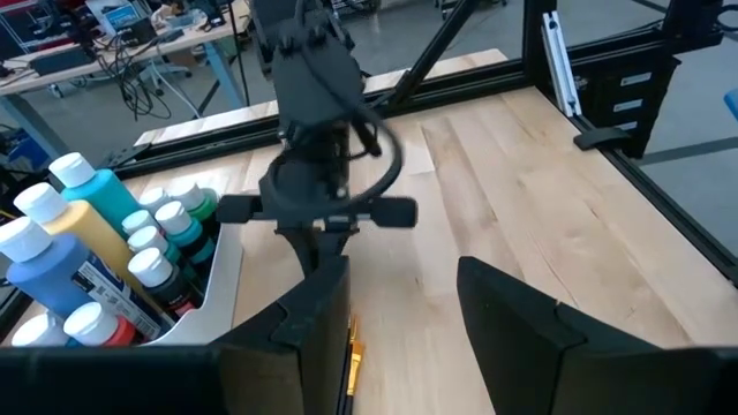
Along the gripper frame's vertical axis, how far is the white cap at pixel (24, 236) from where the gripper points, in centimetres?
down by 5.4 cm
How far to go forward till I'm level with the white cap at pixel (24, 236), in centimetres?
14.8 cm
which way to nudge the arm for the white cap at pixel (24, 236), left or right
left
